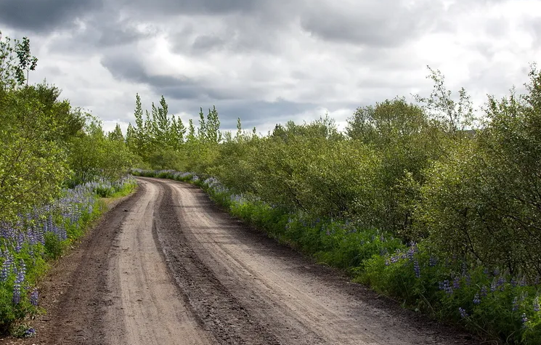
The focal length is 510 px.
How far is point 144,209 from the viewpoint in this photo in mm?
27207

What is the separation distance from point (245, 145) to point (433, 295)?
29995mm

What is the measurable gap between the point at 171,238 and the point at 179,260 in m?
4.05

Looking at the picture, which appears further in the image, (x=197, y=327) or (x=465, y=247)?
(x=465, y=247)

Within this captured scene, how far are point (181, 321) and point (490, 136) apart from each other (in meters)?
6.44

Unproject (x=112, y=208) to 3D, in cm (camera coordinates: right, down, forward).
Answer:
(-856, 198, 2753)

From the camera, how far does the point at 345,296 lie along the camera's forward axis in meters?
10.2

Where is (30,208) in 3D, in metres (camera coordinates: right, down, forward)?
(-6.82, 1.04, 14.48)

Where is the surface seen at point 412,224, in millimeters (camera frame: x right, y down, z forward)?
(3763, 1403, 13574)

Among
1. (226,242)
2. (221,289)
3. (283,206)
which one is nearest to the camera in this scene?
(221,289)

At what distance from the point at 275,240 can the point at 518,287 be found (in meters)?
11.5

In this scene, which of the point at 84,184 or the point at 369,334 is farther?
the point at 84,184

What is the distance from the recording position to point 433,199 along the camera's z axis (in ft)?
33.2

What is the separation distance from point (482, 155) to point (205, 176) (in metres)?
47.1

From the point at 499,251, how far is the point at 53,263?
1075 cm

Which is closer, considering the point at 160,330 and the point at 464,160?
the point at 160,330

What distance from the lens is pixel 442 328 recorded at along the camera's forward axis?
800 cm

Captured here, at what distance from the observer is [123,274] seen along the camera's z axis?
39.0 feet

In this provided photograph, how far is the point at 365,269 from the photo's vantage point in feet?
37.9

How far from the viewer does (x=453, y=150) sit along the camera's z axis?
11.7 meters

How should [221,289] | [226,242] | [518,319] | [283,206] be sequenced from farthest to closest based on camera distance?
1. [283,206]
2. [226,242]
3. [221,289]
4. [518,319]

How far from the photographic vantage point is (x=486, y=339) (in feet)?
24.0

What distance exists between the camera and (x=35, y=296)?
28.7 feet
